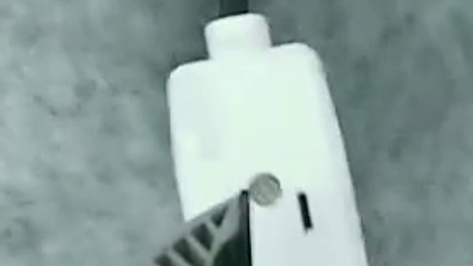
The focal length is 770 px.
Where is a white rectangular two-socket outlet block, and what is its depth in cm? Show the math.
Location: (253, 112)
Edges: (179, 193), (346, 159)
Span in the image = √((346 − 179)² + (193 − 159)²) = 170 px
True span ≈ 3.0 cm
Distance = focal length × true span / span in the image = 770 × 3.0 / 170 = 13.6 cm
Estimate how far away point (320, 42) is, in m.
0.16
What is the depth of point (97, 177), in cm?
15.4
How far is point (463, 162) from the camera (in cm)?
15.8
